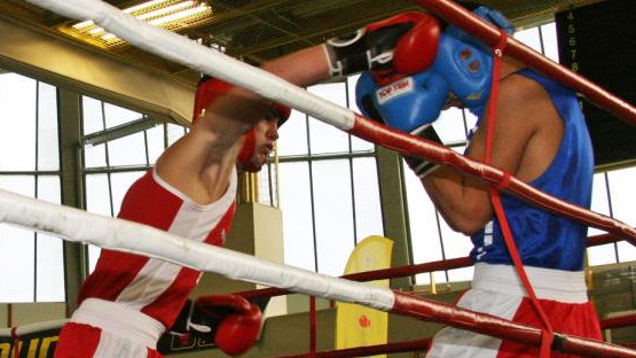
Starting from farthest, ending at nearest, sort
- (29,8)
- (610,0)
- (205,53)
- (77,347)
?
(29,8) → (610,0) → (77,347) → (205,53)

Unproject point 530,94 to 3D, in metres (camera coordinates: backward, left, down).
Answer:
(-1.75, -0.41, -0.16)

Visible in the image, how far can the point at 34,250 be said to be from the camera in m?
14.5

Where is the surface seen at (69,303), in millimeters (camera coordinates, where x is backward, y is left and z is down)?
(-13603, 3777, 1889)

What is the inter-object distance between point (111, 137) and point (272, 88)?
13.9 m

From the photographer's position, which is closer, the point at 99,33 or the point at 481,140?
the point at 481,140

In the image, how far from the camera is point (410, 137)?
1371mm

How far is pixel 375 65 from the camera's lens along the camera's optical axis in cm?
155

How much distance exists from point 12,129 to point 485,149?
14149mm

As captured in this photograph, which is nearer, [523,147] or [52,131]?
[523,147]

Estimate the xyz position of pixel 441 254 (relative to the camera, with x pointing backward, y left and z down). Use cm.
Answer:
(-1419, -196, 119)

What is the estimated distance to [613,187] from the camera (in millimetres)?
12733

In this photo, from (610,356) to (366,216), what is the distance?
12.5 metres

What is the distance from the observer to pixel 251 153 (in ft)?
7.33

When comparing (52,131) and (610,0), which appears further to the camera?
(52,131)

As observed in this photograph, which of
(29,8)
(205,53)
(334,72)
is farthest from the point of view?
(29,8)

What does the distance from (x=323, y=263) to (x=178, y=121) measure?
516 cm

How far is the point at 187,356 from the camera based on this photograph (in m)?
10.3

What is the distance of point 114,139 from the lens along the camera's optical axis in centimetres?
1469

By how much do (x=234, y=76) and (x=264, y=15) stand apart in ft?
27.1

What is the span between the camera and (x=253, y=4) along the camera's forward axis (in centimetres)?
879

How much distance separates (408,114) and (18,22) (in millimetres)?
7469

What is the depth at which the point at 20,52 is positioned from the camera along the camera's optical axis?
831 centimetres
